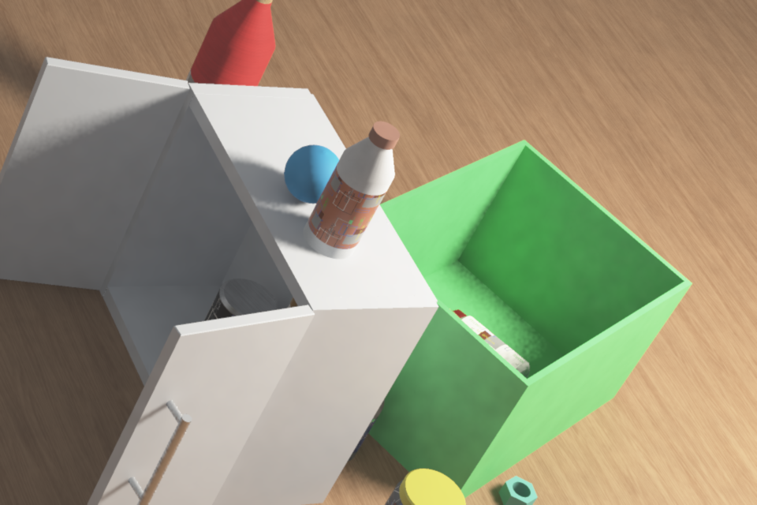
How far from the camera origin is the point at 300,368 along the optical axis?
211.3 centimetres

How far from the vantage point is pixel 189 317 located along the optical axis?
8.025 feet

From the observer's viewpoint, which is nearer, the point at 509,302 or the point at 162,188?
the point at 162,188

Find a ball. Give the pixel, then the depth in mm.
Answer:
[309, 172], 2137 mm

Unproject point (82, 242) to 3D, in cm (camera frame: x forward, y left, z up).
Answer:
(237.5, 35.3, 1.2)

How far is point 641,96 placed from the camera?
3371 millimetres

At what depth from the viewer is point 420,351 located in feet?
7.753

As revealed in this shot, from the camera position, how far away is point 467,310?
271.6cm

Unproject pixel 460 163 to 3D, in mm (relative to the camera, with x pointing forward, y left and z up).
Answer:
(2987, -124, 133)

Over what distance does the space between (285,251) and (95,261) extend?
0.387 metres

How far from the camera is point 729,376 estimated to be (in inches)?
112.65

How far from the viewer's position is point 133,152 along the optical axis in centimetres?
229.7

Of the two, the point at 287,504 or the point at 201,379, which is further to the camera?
the point at 287,504

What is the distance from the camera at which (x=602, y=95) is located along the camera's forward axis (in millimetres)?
3318

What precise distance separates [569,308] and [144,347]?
632mm

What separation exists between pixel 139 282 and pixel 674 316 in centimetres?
87.1

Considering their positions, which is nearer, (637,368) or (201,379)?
(201,379)

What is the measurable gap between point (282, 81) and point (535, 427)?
75.7 cm
